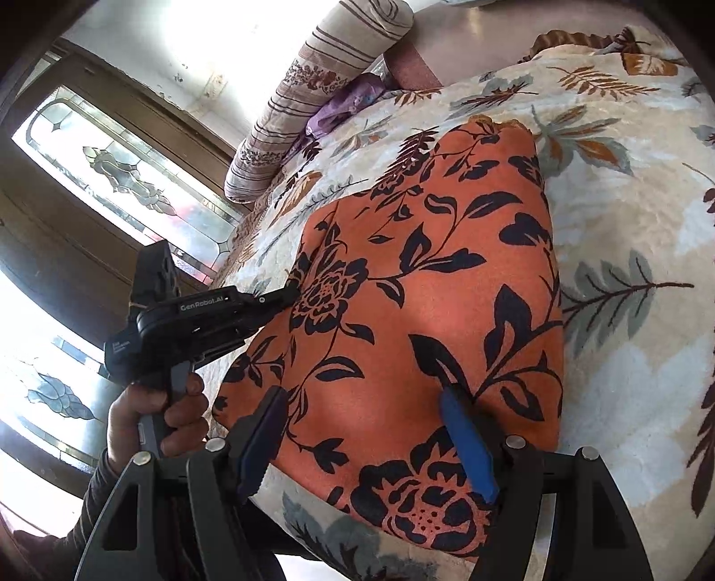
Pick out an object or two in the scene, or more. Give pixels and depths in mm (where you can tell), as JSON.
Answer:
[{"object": "glass-panelled door", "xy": [111, 178]}, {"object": "garment", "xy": [425, 286], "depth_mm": 140}]

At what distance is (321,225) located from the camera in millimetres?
256

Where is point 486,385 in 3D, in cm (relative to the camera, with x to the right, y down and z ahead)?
(5.0, 2.8, 9.9)

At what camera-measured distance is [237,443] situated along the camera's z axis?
7.5 cm

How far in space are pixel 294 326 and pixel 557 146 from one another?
288mm

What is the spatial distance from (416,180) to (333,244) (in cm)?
8.9

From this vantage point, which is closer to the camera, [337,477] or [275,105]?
[337,477]

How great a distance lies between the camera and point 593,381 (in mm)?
94

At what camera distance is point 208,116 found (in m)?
0.858

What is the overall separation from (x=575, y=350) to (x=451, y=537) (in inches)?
4.17

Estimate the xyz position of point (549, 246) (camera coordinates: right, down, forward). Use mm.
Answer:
(91, -33, 108)

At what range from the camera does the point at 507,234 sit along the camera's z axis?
118mm

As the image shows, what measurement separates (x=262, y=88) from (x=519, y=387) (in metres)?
1.221

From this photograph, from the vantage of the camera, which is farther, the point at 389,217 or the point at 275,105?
the point at 275,105

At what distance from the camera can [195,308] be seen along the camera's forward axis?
0.163m

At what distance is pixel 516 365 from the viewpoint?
0.095m

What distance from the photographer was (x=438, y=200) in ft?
0.541

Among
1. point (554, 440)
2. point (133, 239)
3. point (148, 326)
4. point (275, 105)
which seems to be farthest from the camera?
point (133, 239)
